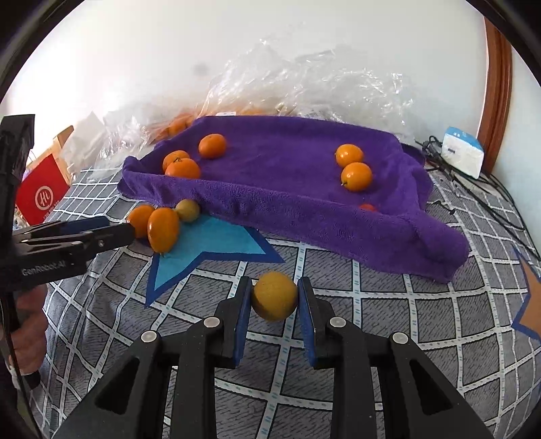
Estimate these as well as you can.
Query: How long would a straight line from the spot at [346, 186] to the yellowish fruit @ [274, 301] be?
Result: 145 millimetres
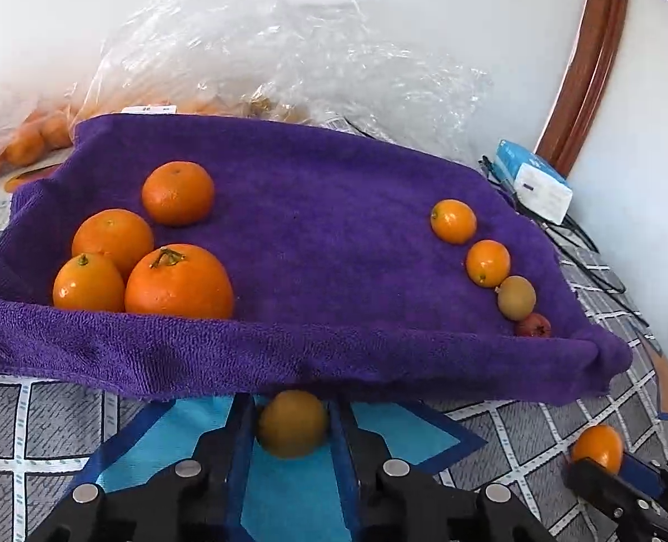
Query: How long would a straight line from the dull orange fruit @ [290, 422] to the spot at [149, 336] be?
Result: 53 millimetres
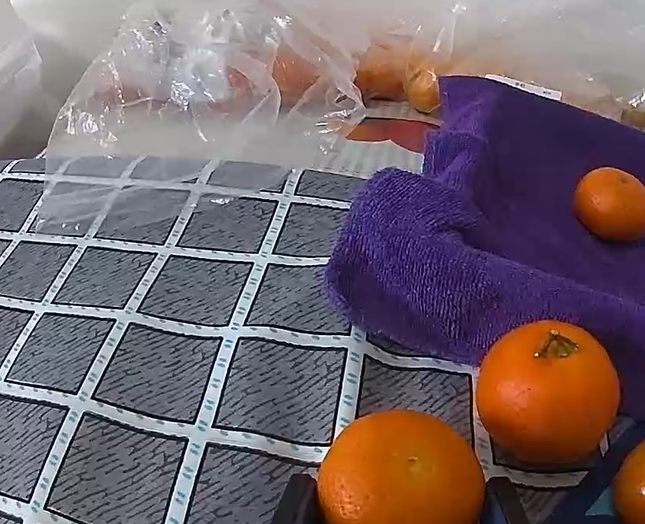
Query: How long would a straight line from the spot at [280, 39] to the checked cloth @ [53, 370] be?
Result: 223 millimetres
